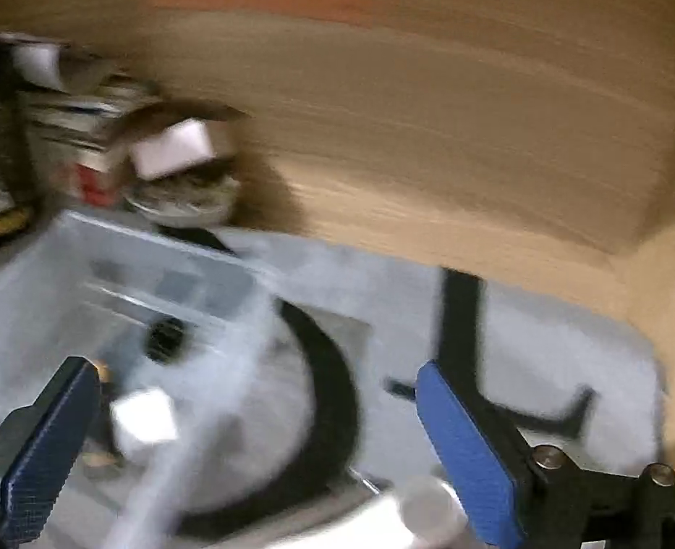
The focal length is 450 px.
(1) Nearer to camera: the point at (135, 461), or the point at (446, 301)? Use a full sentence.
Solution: Looking at the point at (135, 461) and the point at (446, 301), what sits nearer the lens is the point at (135, 461).
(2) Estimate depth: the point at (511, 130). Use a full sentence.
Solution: Relative to the camera, the point at (511, 130) sits at a depth of 36.6 cm.
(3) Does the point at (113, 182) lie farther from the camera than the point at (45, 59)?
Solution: Yep
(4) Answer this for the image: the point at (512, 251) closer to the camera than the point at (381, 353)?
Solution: Nope
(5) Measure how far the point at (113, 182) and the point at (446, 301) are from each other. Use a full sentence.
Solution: Measured in 3D, the distance from the point at (113, 182) to the point at (446, 301) is 31.2 cm.
